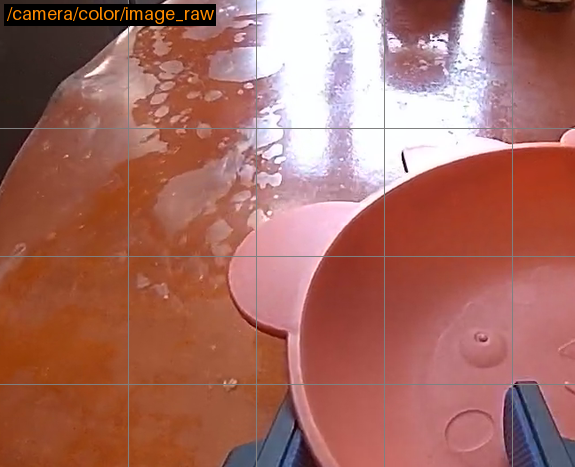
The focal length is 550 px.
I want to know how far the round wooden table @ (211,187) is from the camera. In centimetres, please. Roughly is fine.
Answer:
34 centimeters.
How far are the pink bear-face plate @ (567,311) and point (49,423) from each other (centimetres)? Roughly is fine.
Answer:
23 centimeters.
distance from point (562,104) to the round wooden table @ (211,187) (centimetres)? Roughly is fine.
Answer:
26 centimeters.
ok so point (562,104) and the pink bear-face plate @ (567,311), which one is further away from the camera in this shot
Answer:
Point (562,104).
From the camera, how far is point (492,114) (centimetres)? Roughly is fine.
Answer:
36 centimeters.
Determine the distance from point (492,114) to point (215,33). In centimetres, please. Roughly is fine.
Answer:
27 centimeters.
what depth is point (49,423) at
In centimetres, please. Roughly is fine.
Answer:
24 centimeters.
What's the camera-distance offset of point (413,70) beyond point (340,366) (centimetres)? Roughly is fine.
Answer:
28 centimeters.
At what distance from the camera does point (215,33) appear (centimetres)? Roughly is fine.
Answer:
48 centimeters.
